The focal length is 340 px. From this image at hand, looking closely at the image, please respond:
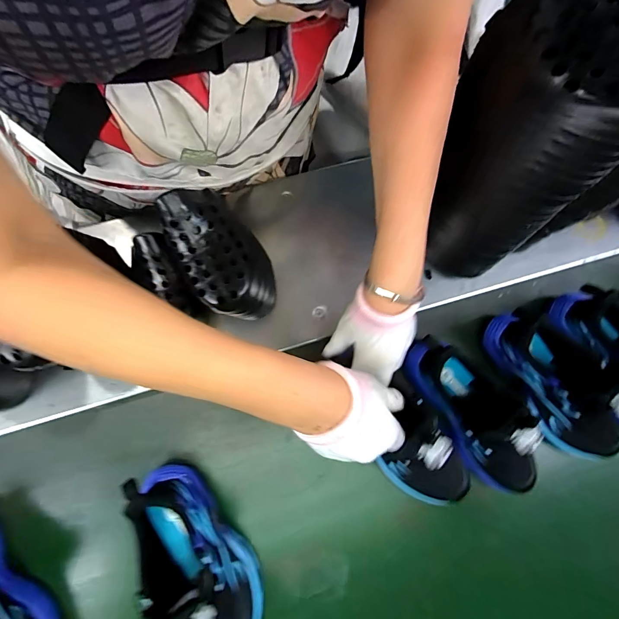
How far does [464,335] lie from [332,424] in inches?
12.37

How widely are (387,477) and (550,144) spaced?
384mm

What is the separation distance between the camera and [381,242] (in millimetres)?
312

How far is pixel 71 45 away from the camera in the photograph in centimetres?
15.1

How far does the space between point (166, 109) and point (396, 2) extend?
0.186m

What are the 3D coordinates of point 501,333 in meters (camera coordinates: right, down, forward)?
(0.249, 0.031, 0.447)

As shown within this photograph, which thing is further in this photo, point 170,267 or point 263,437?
point 263,437

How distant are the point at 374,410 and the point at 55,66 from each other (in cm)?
28.1

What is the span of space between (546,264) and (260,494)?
0.512m

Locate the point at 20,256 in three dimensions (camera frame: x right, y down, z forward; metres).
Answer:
(-0.142, -0.026, 0.169)

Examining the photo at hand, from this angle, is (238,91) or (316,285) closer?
(238,91)

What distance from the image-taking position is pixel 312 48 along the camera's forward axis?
0.300 m

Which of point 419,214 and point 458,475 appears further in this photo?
point 458,475

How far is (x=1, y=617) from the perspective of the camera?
1.163ft

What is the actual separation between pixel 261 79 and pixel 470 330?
0.405 m

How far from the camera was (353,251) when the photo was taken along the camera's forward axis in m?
0.613

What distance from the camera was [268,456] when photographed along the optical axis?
43.8cm

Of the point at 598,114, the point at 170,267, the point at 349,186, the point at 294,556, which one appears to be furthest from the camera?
the point at 349,186

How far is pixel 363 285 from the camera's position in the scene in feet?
1.060

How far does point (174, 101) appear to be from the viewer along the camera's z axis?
0.254m

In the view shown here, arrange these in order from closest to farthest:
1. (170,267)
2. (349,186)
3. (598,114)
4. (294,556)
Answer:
(598,114) → (170,267) → (294,556) → (349,186)

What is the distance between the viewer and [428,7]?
0.246 m

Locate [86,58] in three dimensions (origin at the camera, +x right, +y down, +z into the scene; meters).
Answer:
(-0.104, -0.117, 0.161)
